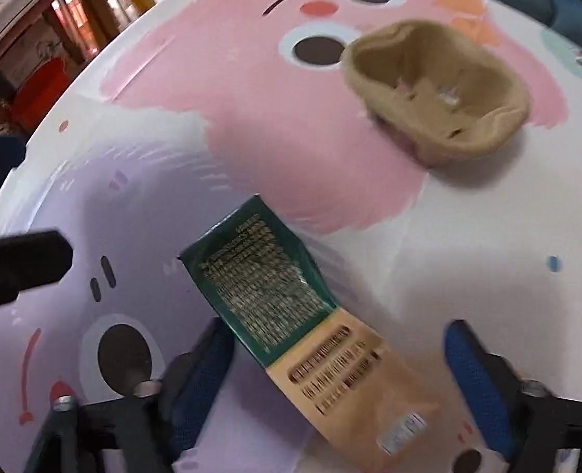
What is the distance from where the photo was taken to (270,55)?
9.87 inches

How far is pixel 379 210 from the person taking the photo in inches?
7.69

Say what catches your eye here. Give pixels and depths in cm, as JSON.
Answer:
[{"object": "brown pulp cup tray", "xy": [439, 94], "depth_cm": 19.5}, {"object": "cartoon-print tablecloth", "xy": [506, 301], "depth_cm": 16.6}]

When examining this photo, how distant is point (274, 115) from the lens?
8.99 inches

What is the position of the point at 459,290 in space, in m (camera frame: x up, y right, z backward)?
(-0.033, 0.102, -0.173)

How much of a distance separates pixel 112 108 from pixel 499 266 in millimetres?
356

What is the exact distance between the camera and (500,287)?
0.169 metres

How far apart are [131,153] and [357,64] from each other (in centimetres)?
18.9

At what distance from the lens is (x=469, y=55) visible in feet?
0.555

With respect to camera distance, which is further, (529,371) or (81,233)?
(81,233)

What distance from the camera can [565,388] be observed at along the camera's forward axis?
0.454ft

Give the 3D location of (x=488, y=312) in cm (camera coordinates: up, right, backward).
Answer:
(-4.8, 12.2, -16.6)

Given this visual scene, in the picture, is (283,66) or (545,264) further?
(283,66)

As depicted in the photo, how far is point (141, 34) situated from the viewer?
298mm

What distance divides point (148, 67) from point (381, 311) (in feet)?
1.025

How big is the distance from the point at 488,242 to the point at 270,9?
30.9 cm

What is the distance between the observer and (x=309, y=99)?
0.229m
